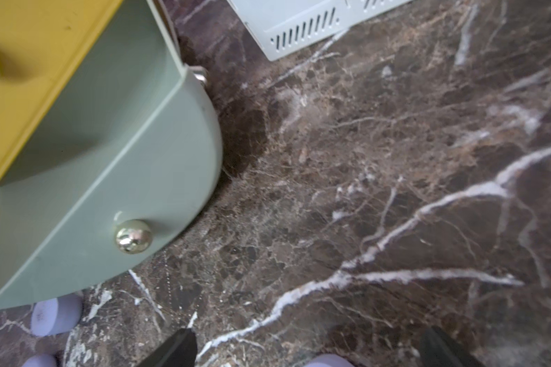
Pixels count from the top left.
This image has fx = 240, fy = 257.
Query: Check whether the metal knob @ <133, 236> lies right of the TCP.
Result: Nope.
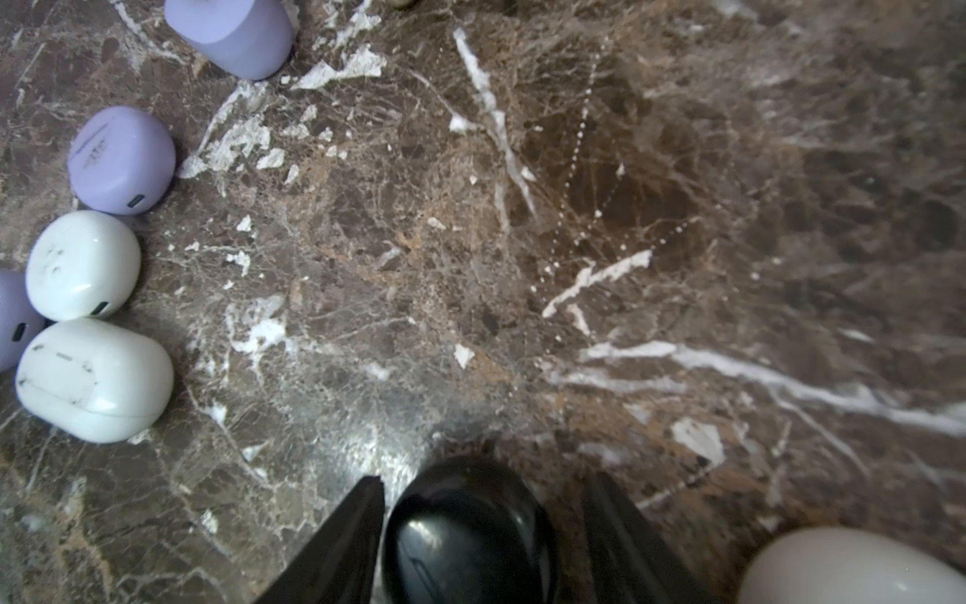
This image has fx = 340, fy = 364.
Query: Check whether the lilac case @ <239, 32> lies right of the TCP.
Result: Nope.
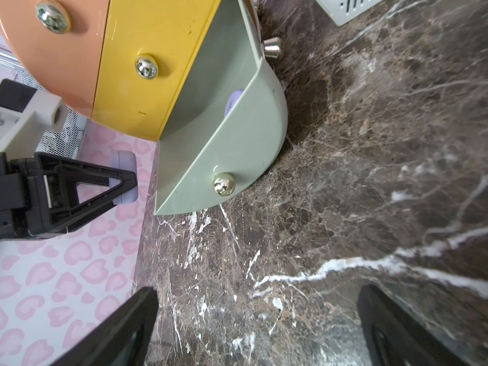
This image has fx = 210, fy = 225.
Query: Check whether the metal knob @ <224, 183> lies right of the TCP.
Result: Nope.
